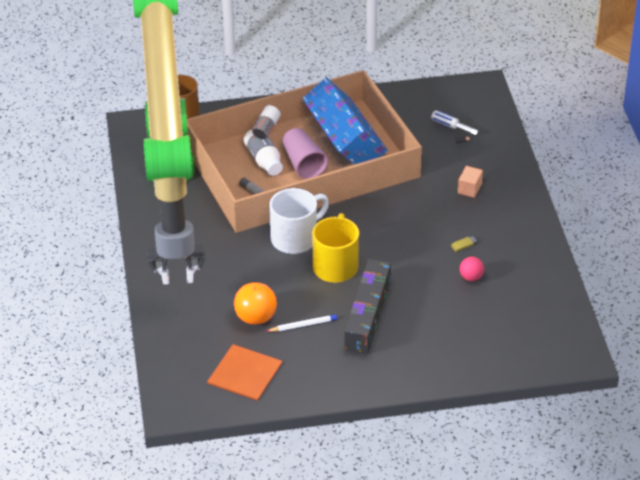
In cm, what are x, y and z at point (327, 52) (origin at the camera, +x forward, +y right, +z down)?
(490.8, 2.0, -50.4)

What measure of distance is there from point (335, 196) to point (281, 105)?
25.7 cm

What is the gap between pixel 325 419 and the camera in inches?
120.74

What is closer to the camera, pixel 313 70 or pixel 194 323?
pixel 194 323

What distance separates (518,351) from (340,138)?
0.570 m

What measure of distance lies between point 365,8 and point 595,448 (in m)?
1.654

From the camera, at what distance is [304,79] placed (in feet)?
15.825

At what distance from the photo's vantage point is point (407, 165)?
3459 mm

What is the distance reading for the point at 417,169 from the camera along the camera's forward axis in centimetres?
347.8

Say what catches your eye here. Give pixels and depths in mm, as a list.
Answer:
- block (470, 181): 3429 mm
- mug (294, 219): 3286 mm

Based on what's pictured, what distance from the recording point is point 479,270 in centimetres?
326.1

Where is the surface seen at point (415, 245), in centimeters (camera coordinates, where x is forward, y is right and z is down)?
(335.5, 17.6, 1.0)

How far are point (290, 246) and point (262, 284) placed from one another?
0.516 ft

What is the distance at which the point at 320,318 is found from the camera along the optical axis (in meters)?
3.209

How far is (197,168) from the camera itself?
3.519m

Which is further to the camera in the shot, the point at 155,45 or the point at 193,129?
the point at 193,129

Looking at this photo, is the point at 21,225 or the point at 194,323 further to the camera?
the point at 21,225

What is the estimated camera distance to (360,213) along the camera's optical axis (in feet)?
11.222
